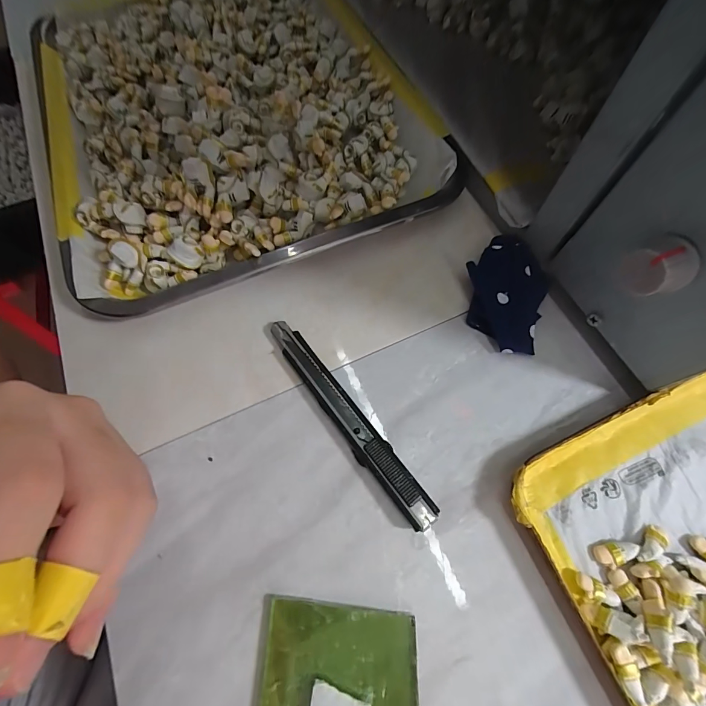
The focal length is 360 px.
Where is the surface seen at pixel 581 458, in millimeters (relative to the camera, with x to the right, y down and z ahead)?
(117, 54, 183)

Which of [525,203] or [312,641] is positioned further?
[525,203]

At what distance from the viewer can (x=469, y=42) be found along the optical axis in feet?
0.989

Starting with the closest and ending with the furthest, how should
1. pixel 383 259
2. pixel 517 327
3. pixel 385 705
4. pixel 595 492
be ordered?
1. pixel 385 705
2. pixel 595 492
3. pixel 517 327
4. pixel 383 259

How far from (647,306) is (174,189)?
0.269 meters

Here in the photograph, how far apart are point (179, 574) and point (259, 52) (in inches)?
14.40

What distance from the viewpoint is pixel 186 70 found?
0.863ft

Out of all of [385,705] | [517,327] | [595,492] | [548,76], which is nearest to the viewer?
[385,705]

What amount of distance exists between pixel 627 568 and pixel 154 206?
32.2 centimetres

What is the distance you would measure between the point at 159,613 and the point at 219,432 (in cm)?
8.4

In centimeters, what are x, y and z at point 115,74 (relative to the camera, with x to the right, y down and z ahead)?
(-18.6, -21.8, 27.9)

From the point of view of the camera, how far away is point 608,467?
181 mm

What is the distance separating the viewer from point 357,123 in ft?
0.886

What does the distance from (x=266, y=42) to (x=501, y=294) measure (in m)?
0.277

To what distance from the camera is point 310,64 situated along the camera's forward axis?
0.285 metres

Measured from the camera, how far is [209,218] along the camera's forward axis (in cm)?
21.9

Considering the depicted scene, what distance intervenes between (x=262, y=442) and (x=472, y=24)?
0.366 meters

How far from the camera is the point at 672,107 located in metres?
0.131

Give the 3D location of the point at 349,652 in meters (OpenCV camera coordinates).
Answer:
(-0.002, 0.128, 0.153)

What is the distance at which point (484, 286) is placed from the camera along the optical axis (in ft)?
0.714

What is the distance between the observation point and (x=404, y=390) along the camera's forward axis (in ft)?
0.659

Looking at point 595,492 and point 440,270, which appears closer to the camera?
point 595,492

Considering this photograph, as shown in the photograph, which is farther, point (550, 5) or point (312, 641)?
point (550, 5)
